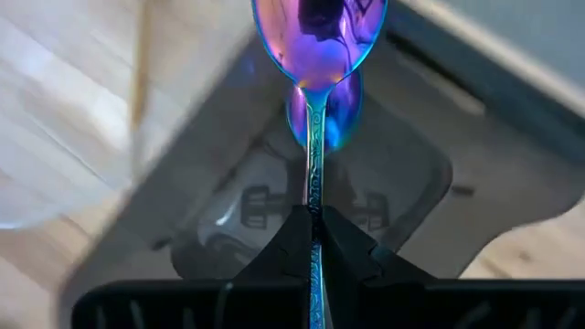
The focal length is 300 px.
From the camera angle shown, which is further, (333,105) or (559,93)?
(559,93)

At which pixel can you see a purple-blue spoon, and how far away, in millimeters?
(316, 46), 95 millimeters

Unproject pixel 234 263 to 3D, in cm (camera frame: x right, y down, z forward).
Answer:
(-3.8, 6.7, 20.2)

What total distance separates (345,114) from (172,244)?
14.6 centimetres

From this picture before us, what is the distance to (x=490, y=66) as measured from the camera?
0.187 metres

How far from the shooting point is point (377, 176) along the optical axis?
0.193 metres

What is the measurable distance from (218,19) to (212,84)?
0.148ft

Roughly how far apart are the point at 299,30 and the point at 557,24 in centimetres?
19.3

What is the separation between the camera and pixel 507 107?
0.186 metres

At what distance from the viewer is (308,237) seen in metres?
0.080

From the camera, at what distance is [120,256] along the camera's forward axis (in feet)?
0.687

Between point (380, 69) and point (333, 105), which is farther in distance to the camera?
point (380, 69)

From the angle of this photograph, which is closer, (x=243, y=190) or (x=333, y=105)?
(x=333, y=105)

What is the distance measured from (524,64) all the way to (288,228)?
0.197m

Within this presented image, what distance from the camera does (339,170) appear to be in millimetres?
195

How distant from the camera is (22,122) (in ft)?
0.710

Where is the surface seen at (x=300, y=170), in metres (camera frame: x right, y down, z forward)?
(0.006, 0.003, 0.198)

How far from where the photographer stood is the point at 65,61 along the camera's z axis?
0.214 meters
